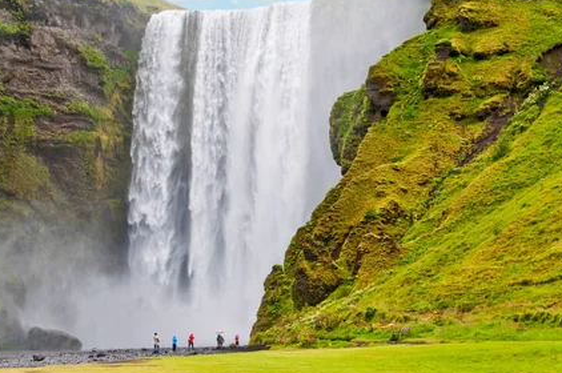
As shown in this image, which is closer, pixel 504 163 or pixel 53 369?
pixel 53 369

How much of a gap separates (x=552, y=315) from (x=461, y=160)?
22793 mm

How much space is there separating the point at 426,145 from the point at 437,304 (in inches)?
728

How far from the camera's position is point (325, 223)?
5545cm

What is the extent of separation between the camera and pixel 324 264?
178 feet

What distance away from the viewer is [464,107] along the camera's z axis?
59.2 m

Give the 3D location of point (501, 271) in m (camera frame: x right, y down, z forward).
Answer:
(9.43, 3.62, 39.72)

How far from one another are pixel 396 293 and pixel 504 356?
15.4m

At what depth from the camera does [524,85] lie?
192ft

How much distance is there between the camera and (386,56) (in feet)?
216

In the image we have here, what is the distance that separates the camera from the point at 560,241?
129ft

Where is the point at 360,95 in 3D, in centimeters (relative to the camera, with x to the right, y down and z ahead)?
(639, -735, 7475)

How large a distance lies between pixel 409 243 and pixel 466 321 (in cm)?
1224

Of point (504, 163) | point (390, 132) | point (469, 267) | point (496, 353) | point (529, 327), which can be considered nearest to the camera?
point (496, 353)

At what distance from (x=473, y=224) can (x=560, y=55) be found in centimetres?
1830

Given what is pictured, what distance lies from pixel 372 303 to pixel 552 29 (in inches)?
1081

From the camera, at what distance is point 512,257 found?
132ft

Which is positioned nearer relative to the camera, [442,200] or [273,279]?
[442,200]

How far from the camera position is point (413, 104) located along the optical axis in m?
61.0

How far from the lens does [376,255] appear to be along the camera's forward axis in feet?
166

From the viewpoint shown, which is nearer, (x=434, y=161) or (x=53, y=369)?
(x=53, y=369)

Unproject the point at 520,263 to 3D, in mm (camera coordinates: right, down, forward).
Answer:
(10171, 3259, 39507)

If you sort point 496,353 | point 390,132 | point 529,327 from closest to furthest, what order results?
point 496,353 → point 529,327 → point 390,132
